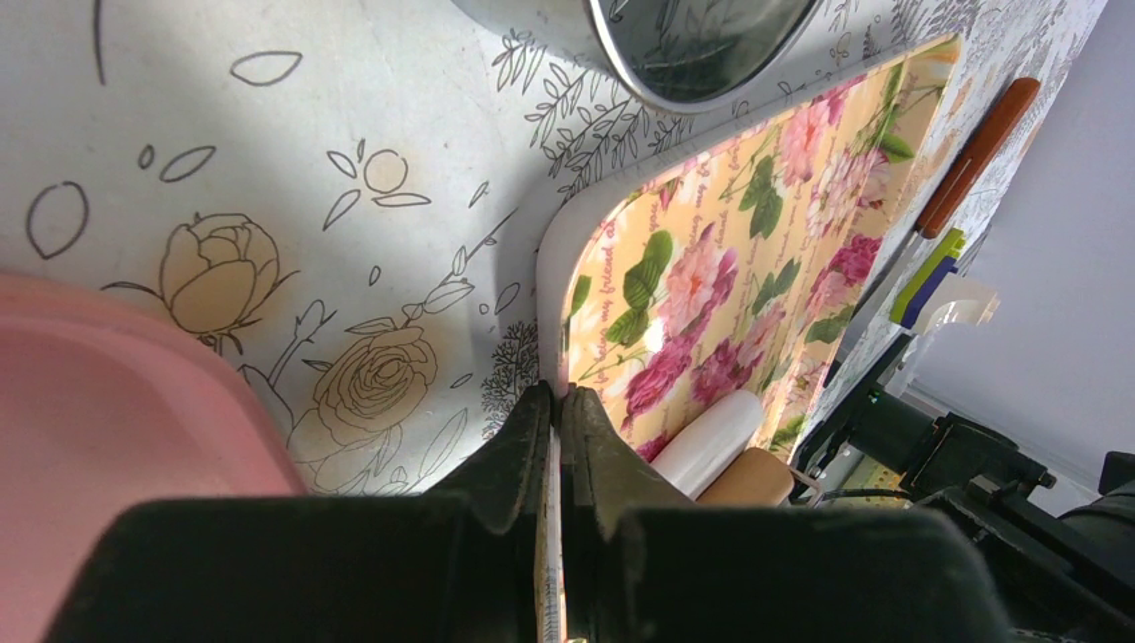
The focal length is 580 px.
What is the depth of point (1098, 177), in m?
0.592
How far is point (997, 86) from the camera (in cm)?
36.5
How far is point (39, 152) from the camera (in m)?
0.063
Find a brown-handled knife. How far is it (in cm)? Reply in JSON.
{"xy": [987, 141], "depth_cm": 38.1}
